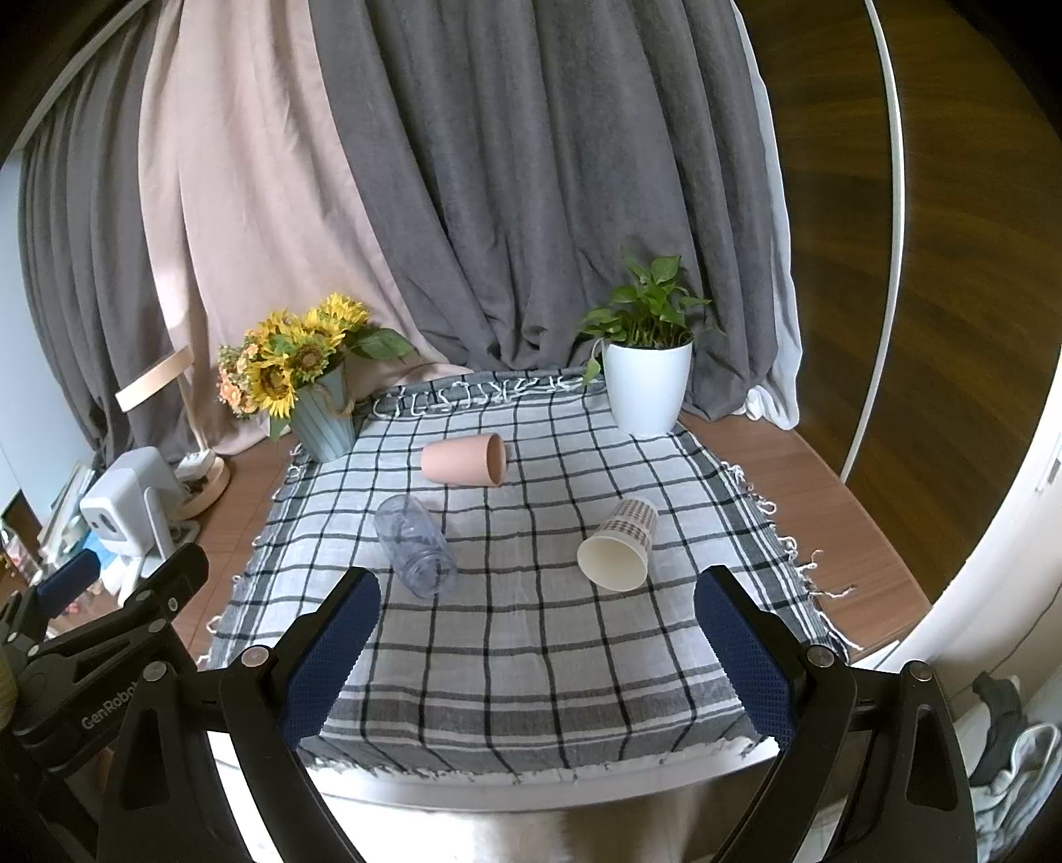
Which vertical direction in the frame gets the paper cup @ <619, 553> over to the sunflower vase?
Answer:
up
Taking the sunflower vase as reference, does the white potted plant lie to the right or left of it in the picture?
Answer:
right
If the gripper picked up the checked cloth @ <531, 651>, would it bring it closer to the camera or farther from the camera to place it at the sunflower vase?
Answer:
farther
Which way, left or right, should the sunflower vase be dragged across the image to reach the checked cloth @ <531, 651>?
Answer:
right
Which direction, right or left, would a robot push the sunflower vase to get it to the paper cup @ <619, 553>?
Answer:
right
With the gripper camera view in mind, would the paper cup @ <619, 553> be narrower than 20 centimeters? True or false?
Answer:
true
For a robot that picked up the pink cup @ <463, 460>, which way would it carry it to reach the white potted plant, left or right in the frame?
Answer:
right
